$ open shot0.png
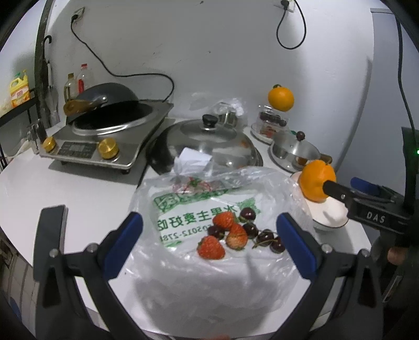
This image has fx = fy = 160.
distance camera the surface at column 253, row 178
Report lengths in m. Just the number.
0.297
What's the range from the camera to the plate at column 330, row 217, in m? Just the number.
0.280
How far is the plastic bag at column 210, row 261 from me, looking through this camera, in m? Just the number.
0.205
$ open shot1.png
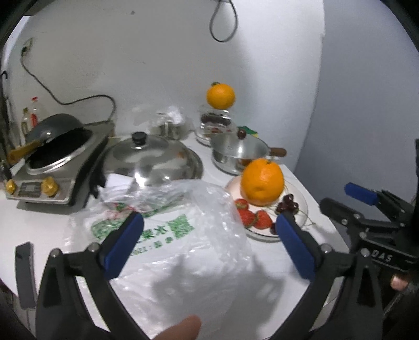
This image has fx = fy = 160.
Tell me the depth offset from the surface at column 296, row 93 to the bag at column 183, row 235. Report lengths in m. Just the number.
-0.376
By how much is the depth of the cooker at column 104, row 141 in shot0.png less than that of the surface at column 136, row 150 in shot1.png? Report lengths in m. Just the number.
0.109
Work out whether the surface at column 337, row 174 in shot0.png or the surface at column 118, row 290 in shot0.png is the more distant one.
surface at column 337, row 174 in shot0.png
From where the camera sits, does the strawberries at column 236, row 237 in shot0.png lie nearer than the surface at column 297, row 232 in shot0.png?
No.
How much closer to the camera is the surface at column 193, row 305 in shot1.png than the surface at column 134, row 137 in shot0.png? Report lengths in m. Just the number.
0.155
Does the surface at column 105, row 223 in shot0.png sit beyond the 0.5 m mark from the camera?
No.
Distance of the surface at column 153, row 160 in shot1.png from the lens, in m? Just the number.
0.353
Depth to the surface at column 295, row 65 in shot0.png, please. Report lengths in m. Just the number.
0.502
